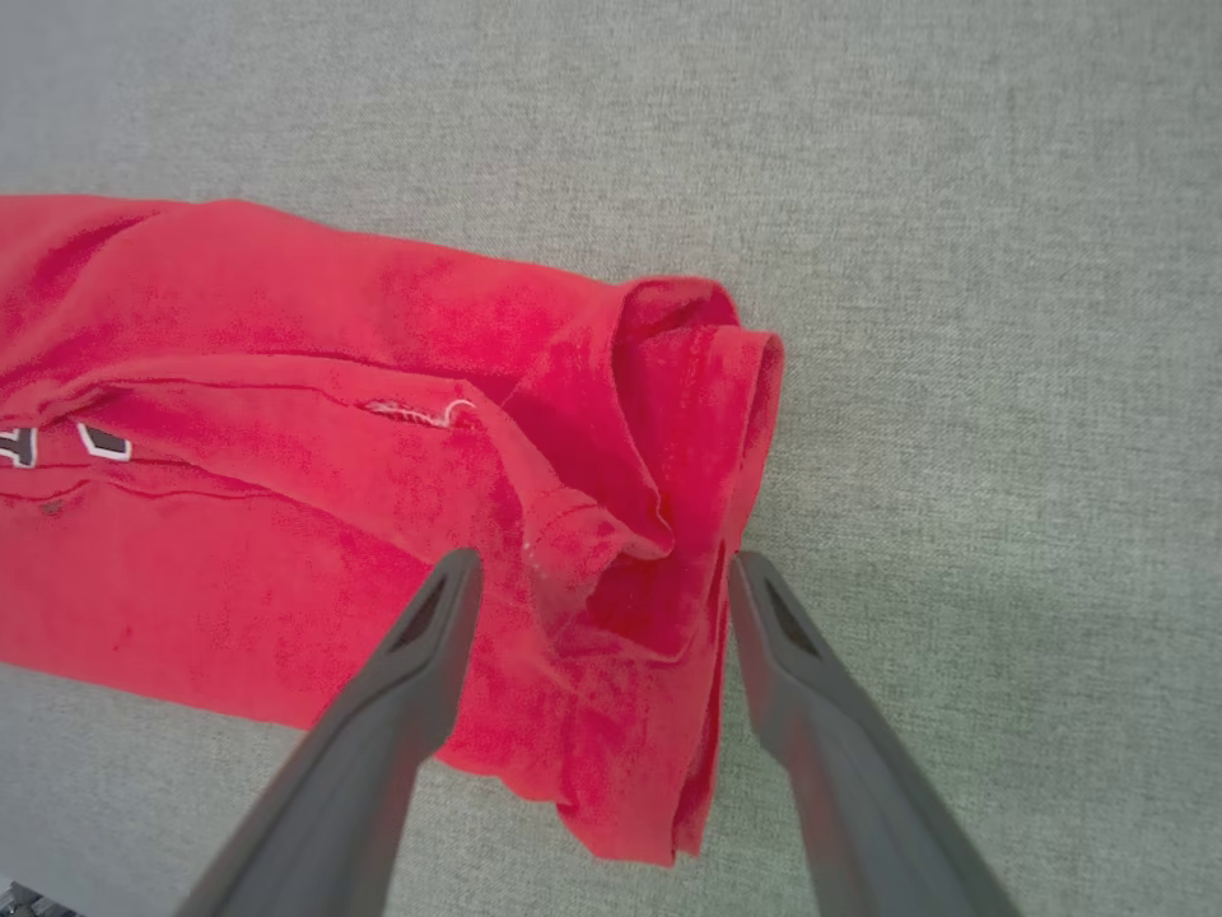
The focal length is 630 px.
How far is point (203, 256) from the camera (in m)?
0.184
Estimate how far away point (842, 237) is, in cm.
15.8
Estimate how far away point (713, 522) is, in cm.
13.4
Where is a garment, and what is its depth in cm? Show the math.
Location: (169, 415)
Edges: (211, 708), (293, 218)
Apparent span = sqrt((293 - 211)**2 + (708 - 218)**2) = 497 px
Physical span ~ 14.3 cm
Distance from the camera = focal length * physical span / apparent span = 630 * 14.3 / 497 = 18.1 cm
